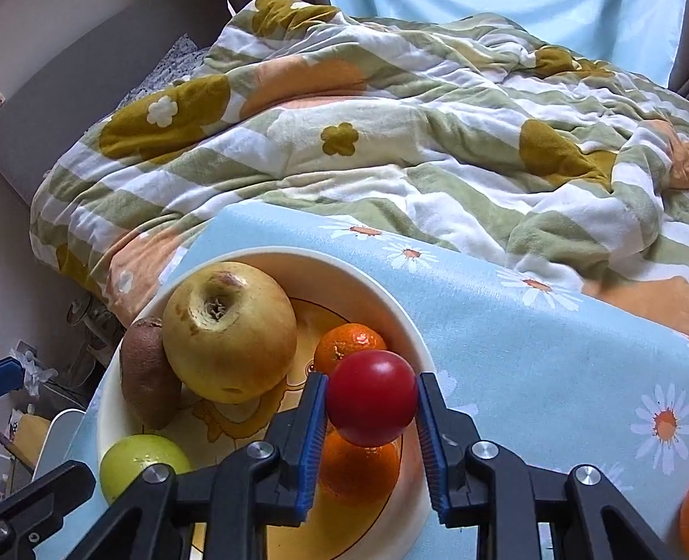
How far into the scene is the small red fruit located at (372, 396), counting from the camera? Around 10.2 cm
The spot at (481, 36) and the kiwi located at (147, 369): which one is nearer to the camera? The kiwi located at (147, 369)
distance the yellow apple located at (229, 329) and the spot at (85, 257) Around 73.6 cm
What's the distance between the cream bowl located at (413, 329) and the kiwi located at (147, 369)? Around 13.7 cm
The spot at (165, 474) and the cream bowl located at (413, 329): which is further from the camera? The cream bowl located at (413, 329)
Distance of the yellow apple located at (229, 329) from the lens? Around 14.5 cm
